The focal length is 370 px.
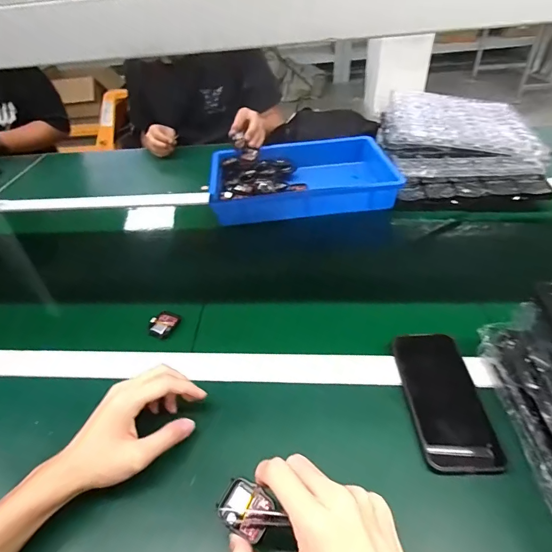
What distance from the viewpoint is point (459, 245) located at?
83.6cm

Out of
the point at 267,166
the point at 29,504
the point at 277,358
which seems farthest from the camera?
the point at 267,166

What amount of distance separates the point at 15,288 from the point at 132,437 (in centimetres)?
95.8

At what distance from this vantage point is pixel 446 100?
2.974 feet

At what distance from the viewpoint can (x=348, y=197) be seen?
0.715 m

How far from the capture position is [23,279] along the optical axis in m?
1.069

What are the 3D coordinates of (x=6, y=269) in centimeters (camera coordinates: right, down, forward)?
(-76.3, -1.9, 100.4)

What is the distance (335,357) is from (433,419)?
129mm

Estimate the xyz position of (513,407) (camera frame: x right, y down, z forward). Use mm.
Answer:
(252, 140, 421)

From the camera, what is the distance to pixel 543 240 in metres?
0.785

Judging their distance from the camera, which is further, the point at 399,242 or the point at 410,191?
the point at 399,242

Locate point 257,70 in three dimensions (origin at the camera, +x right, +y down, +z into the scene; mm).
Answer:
(-56, -623, 1103)

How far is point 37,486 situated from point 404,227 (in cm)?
76.8

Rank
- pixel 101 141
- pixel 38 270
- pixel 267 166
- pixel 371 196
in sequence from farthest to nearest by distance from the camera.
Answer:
pixel 101 141 > pixel 38 270 > pixel 267 166 > pixel 371 196

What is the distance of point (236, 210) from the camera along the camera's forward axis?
2.306 ft

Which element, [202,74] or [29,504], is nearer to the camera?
[29,504]

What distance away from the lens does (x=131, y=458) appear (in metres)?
0.369

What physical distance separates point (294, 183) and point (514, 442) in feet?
1.962

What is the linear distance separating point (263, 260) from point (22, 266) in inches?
27.30

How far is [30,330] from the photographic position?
86.5 cm

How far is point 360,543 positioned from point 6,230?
1007 millimetres

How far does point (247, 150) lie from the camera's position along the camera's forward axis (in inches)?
32.60

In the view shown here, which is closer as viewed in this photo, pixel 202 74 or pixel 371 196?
pixel 371 196
